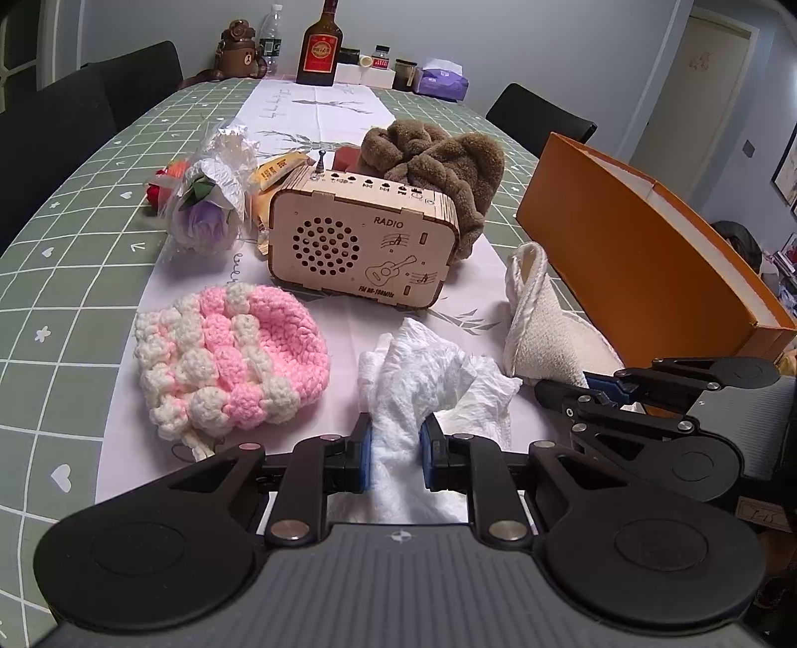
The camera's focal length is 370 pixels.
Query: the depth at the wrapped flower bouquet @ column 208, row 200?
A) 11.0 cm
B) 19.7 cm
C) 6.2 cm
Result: B)
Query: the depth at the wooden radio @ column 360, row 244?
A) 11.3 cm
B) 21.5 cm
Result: B)
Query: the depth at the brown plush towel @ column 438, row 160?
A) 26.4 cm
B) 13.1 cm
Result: A)
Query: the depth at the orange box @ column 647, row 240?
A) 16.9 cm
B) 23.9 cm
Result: B)
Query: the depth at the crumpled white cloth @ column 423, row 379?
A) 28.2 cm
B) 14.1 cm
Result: B)
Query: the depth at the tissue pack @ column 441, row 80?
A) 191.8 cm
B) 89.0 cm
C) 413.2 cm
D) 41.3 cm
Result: B)
